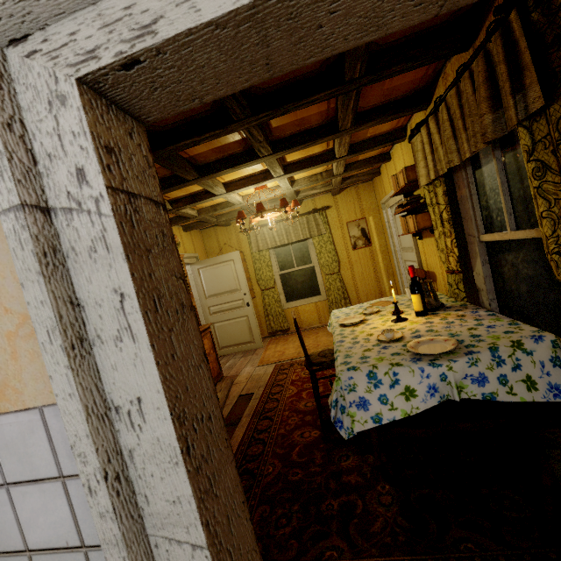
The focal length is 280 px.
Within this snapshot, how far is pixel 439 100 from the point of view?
2184 mm

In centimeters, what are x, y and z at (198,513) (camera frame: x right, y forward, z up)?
(-18, 62, -52)

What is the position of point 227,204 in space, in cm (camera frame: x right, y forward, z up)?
(-91, 484, 131)

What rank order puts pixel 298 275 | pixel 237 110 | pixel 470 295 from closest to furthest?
pixel 237 110 < pixel 470 295 < pixel 298 275

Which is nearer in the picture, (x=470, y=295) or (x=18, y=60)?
(x=18, y=60)

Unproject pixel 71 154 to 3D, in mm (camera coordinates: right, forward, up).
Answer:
(-436, 584, 262)

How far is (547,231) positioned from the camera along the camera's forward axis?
1458mm

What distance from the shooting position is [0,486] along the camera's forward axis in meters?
0.72

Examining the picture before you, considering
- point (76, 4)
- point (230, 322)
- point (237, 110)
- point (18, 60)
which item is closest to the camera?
point (76, 4)

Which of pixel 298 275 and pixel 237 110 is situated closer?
pixel 237 110

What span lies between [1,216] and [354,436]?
107 inches

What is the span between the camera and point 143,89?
2.12ft

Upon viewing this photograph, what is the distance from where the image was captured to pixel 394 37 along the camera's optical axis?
186 centimetres

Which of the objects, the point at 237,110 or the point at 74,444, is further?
the point at 237,110

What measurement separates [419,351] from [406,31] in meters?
2.09

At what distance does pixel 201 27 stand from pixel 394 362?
1.81 metres

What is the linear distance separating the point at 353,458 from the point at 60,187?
99.5 inches

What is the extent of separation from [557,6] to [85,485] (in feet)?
7.51

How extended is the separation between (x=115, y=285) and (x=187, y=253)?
5354 millimetres

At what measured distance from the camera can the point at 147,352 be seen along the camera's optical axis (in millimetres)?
603

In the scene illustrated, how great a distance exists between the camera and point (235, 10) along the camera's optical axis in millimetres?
507

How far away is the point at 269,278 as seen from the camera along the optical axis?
21.3ft

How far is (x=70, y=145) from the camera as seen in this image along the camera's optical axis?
583 millimetres
